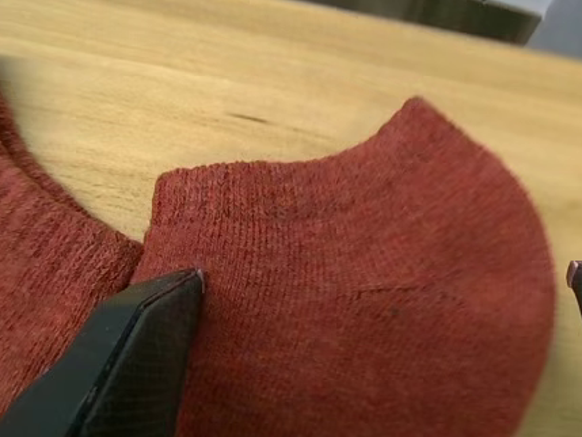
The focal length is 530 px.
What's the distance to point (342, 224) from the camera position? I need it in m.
I'd say 0.118 m.
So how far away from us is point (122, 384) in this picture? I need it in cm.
Roughly 6.9 cm.
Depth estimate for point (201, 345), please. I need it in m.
0.100 m.
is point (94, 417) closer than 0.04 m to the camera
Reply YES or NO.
NO
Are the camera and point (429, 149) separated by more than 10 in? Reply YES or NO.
NO
